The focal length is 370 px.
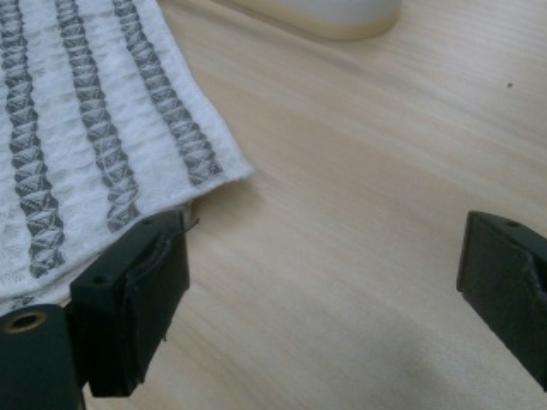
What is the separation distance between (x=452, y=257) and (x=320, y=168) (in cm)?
6.5

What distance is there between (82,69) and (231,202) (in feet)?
0.43

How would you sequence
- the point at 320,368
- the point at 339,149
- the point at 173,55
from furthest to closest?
1. the point at 173,55
2. the point at 339,149
3. the point at 320,368

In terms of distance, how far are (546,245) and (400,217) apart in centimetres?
7.4

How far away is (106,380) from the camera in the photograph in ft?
0.22

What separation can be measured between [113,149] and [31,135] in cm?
4.7

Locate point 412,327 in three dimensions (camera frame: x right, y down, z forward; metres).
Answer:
(0.047, 0.042, 0.124)

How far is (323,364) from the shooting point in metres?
0.12

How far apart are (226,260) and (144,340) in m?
0.07

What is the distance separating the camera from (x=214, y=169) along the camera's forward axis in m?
0.16

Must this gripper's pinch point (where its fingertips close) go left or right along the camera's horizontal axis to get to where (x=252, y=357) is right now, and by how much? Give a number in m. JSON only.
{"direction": "left", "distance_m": 0.020}

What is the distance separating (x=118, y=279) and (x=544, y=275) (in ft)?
0.26

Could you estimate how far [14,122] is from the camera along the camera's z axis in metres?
0.20

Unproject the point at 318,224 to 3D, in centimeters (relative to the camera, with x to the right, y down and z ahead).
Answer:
(1.8, 0.8, 14.9)

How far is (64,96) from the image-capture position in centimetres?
20.7

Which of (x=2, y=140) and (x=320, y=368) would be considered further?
(x=2, y=140)

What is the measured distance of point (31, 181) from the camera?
172 millimetres

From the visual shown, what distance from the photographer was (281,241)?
14.7 centimetres

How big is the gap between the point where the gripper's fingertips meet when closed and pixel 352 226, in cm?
4.0

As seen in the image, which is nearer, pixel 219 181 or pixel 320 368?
pixel 320 368

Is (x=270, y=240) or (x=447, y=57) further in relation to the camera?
(x=447, y=57)

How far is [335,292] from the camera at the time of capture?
134mm

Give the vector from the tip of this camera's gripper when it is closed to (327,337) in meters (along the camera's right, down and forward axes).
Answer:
(0.005, 0.039, 0.014)

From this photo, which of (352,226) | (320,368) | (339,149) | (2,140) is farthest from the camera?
(2,140)

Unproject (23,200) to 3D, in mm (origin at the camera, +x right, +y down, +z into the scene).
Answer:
(-108, -2, 164)

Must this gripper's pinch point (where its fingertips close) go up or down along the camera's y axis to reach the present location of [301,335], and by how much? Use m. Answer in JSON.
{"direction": "down", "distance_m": 0.038}

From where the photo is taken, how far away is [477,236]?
86 mm
